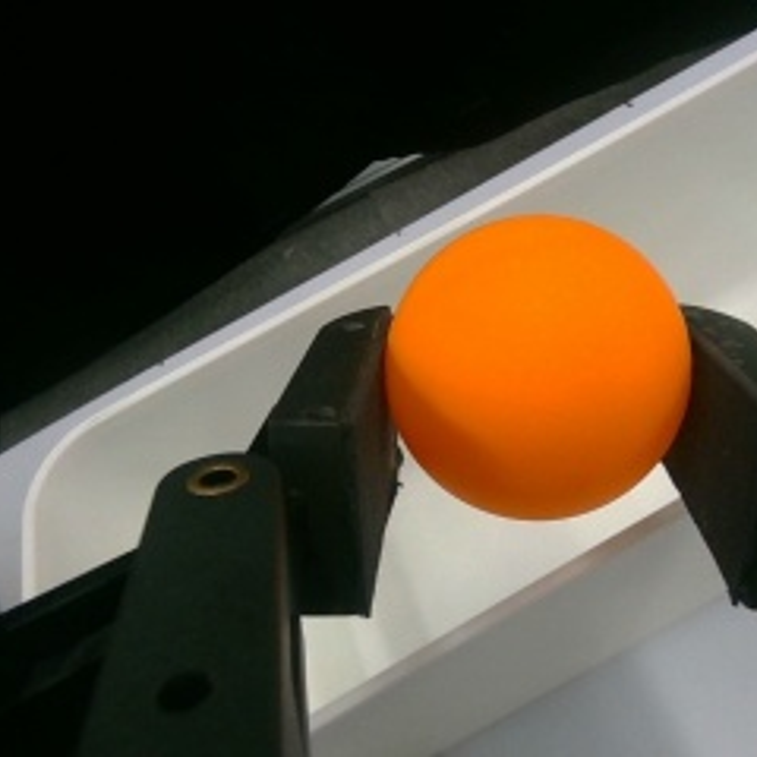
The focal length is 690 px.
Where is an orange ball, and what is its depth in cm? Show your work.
Position in the image: (540, 351)
Opposite edges: (386, 367), (689, 367)
Size in pixels = 689 - 386 = 303 px
Physical size: about 4.1 cm
Depth = focal length * physical size / size in pixels = 690 * 4.1 / 303 = 9.3 cm
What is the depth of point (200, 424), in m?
0.191
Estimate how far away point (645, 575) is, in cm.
14.7
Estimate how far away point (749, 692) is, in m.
0.190
